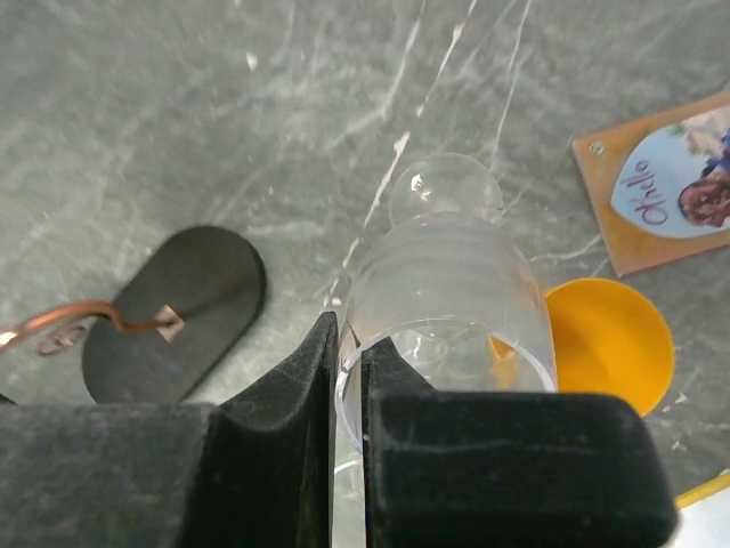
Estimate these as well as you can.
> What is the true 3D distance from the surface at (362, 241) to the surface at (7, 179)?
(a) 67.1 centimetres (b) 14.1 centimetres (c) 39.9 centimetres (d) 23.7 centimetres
c
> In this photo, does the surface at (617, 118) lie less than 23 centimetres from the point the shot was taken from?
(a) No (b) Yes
a
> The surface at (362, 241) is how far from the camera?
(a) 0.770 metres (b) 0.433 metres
b
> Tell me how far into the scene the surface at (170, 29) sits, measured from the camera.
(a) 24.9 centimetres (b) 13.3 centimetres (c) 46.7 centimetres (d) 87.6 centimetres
c
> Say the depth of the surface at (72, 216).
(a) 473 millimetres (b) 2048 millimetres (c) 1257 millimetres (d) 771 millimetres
a
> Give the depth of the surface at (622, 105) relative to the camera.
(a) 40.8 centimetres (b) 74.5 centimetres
a
